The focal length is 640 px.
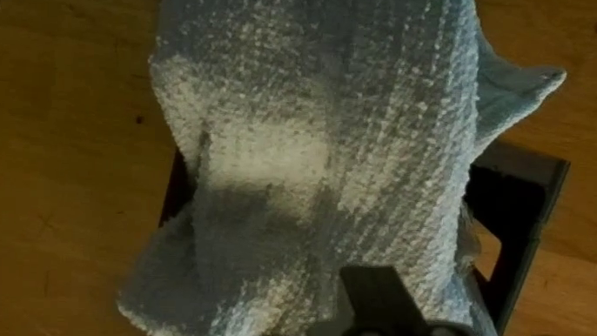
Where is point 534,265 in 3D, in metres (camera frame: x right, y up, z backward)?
(0.133, -0.056, -0.369)

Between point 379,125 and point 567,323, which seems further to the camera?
point 567,323

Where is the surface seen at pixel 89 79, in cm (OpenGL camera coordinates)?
(-11.9, 5.0, -35.9)

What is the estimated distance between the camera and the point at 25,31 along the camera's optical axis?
0.355 meters

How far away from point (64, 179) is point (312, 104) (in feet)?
0.705

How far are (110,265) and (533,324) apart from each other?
0.252 meters

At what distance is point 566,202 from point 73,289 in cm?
29.1

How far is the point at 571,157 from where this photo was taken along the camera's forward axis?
0.360m

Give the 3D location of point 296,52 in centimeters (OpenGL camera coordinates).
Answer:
(-0.1, 3.6, -20.8)

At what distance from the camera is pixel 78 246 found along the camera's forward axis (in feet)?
1.228

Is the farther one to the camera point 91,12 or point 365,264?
point 91,12

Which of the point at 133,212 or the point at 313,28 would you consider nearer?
the point at 313,28

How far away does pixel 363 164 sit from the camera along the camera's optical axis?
0.208 meters

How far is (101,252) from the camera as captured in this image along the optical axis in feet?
1.230

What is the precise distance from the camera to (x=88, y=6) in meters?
0.353

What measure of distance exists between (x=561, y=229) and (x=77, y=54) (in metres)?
0.288

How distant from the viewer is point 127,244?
374mm

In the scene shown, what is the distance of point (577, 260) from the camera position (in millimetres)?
369

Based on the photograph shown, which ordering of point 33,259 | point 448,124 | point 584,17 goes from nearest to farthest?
point 448,124, point 584,17, point 33,259

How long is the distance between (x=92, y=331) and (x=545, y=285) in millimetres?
271

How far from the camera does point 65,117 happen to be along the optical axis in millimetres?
363

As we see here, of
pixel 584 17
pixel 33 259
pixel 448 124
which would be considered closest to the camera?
pixel 448 124
